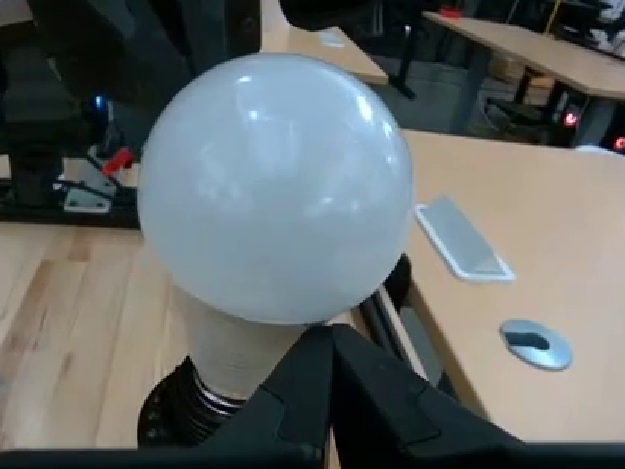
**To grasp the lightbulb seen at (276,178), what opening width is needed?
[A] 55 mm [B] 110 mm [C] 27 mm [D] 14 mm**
[A]

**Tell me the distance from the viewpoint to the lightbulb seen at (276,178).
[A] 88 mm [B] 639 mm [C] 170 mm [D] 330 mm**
[A]

